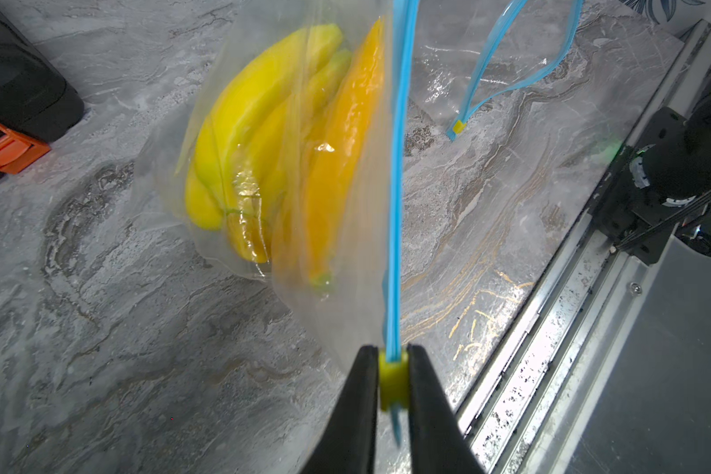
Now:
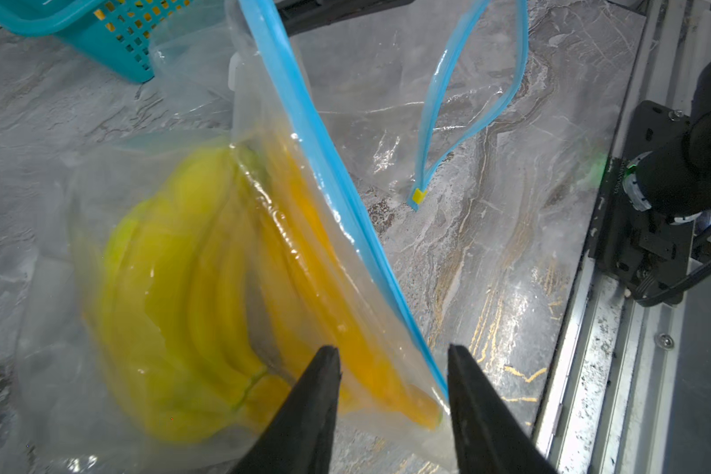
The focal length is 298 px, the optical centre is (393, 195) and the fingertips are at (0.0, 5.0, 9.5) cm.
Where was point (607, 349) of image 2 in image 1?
[585, 282]
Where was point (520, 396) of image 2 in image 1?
[507, 296]
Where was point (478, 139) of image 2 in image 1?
[515, 102]
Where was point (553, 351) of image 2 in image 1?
[541, 272]
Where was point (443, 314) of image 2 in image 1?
[458, 222]
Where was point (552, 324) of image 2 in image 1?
[545, 253]
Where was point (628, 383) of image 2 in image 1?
[597, 311]
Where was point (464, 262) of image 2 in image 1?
[484, 189]
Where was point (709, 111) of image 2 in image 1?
out of view
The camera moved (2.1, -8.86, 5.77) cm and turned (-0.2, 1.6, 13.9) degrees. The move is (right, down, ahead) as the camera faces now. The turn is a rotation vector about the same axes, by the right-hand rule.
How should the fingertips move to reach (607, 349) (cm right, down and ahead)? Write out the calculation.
In image 1: (585, 282)
Lens distortion: small
Without the rotation = (585, 282) rotated by (0.2, -1.6, -13.9) degrees = (588, 233)
Shift in y = 233 - 349 = -116 px
Pixels from centre = 233 - 195 = 38 px
Depth = (focal length * move down - pixels from centre * move ahead) / shift = (298 * (-8.86) - 38 * 5.77) / (-116) = (-2640.28 - 219.26) / (-116) = -2859.54 / (-116) = 24.7 cm
Right of the camera ≈ 17.7 cm
Down from the camera ≈ 12.0 cm
From the fingertips = (right, down, depth) - fingertips = (17.7, 12.0, 24.7) - (0.0, 5.0, 9.5) = (17.7, 7.0, 15.2) cm
Between the fingers? no
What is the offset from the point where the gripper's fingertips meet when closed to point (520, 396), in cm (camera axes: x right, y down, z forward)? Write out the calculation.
In image 1: (507, 296)
Lens distortion: small
Without the rotation = (507, 296) rotated by (0.2, -1.6, -13.9) degrees = (518, 265)
Shift in y = 265 - 396 = -131 px
Pixels from centre = 265 - 195 = 70 px
Depth = (focal length * move down - pixels from centre * move ahead) / shift = (298 * (-8.86) - 70 * 5.77) / (-131) = (-2640.28 - 403.9) / (-131) = -3044.18 / (-131) = 23.2 cm
Right of the camera ≈ 9.9 cm
Down from the camera ≈ 14.7 cm
From the fingertips = (right, down, depth) - fingertips = (9.9, 14.7, 23.2) - (0.0, 5.0, 9.5) = (9.9, 9.7, 13.7) cm
Between the fingers? no
